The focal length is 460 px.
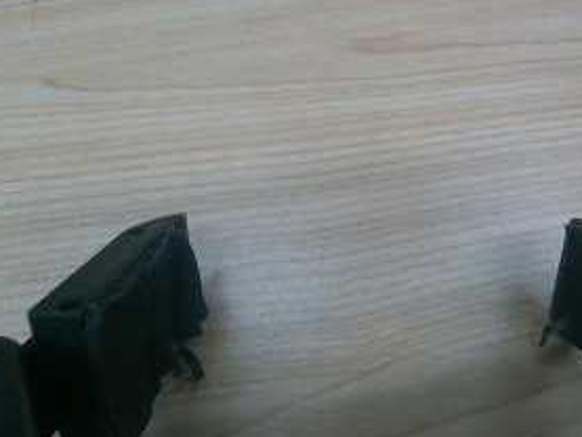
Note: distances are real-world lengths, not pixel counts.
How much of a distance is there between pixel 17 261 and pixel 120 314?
65mm

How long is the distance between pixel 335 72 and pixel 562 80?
7.0 cm

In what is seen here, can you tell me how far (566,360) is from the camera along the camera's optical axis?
0.099m

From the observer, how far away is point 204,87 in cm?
13.9

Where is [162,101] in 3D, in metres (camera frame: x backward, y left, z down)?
(-0.138, 0.037, -0.034)

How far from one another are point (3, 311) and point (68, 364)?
0.061m

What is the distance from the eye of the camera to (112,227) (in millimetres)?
121

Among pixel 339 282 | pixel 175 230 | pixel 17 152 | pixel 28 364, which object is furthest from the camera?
pixel 17 152

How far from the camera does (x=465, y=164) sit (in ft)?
0.402

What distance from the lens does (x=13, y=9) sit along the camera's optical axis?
0.158m

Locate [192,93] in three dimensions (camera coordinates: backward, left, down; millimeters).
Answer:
(-138, 29, -37)

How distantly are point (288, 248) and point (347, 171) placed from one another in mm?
27

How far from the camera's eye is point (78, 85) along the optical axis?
0.466ft

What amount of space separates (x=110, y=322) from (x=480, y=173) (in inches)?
3.88

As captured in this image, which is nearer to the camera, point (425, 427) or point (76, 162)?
point (425, 427)

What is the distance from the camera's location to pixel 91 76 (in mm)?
143

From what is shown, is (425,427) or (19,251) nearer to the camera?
(425,427)

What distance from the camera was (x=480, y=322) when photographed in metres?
0.104

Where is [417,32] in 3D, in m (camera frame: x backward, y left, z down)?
(-0.145, -0.041, -0.060)

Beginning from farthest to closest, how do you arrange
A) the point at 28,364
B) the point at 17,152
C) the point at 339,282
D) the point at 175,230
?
the point at 17,152 > the point at 339,282 > the point at 175,230 > the point at 28,364

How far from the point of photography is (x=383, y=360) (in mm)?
102

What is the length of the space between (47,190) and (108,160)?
0.056 feet

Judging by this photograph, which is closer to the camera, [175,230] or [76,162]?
[175,230]
